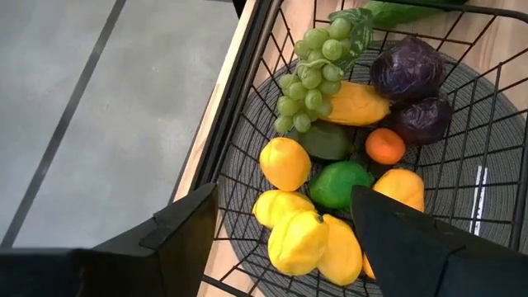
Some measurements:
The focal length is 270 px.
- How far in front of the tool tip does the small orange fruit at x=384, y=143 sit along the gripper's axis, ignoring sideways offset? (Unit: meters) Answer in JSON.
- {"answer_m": 0.184}
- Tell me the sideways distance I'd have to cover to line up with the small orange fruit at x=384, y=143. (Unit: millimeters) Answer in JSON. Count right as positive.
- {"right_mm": 120}
